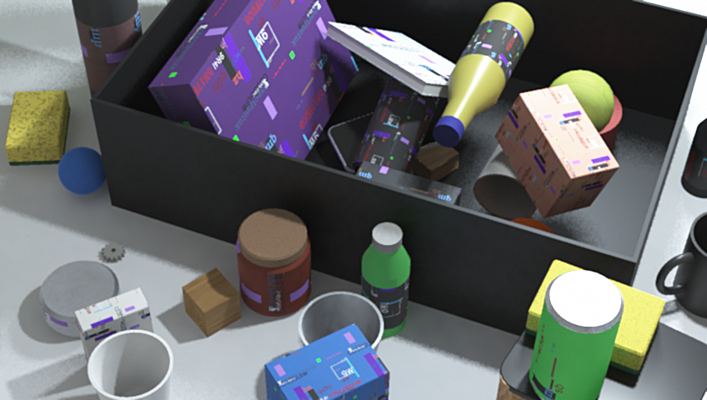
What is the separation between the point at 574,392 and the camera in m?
1.06

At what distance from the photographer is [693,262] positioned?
1304mm

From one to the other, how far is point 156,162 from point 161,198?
59 mm

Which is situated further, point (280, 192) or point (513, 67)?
point (513, 67)

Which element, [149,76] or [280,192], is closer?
[280,192]

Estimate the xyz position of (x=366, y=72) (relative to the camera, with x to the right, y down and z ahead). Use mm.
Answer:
(17, -168, 1607)

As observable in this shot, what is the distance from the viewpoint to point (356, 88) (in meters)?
1.58

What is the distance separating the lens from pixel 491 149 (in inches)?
59.53

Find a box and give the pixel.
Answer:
(258, 73)

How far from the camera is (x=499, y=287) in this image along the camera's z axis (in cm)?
127.9

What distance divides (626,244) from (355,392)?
45.9 cm

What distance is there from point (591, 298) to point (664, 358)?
0.15 meters

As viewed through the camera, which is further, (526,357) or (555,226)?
(555,226)

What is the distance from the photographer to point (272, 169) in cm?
128.7

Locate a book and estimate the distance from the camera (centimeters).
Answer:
[397,57], 142.4 centimeters

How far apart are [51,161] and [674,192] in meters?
0.76

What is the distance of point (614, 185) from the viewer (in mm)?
1473

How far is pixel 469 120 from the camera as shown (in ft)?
4.33

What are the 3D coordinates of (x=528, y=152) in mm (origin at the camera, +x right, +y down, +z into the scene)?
(185, -51, 1290)
